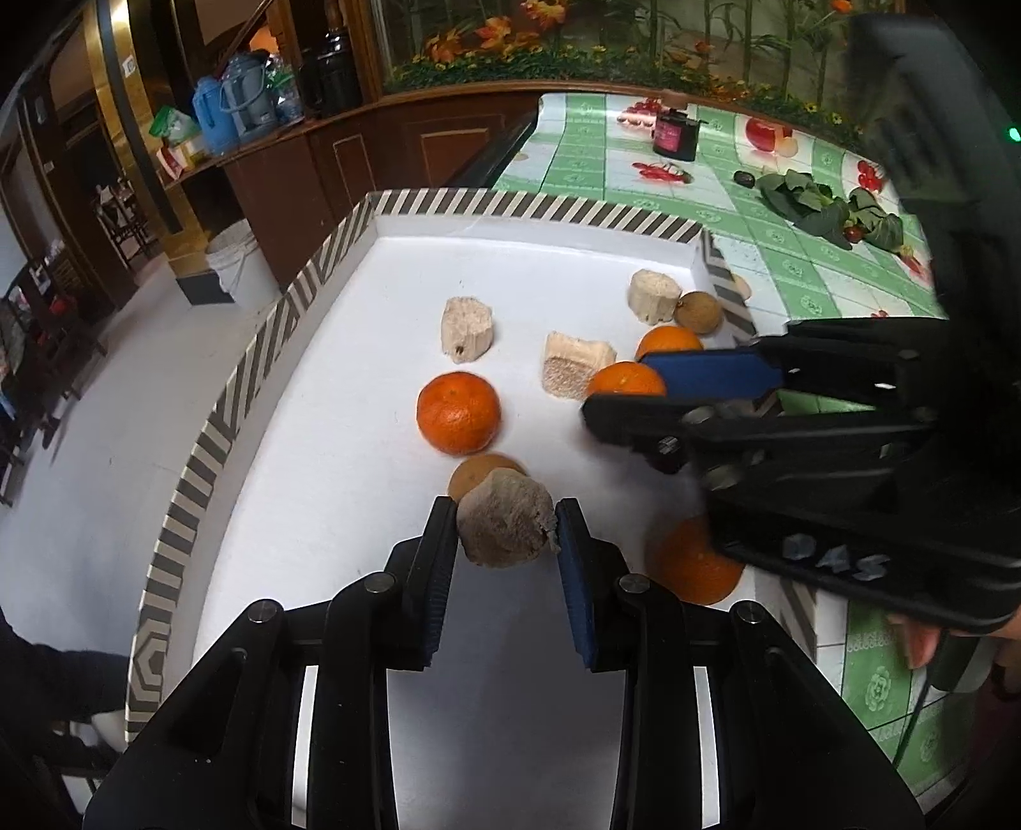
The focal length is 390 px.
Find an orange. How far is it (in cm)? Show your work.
Position in the image: (459, 405)
Endpoints: (458, 371), (458, 455)
Apparent span = 455 - 371 = 84 px
True span ~ 3.1 cm
Distance from the camera = focal length * true span / apparent span = 390 * 3.1 / 84 = 14.4 cm
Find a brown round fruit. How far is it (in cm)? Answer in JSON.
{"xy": [700, 312], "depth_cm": 18.3}
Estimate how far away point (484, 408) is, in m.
0.14
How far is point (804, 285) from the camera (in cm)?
23.0
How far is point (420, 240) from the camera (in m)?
0.24
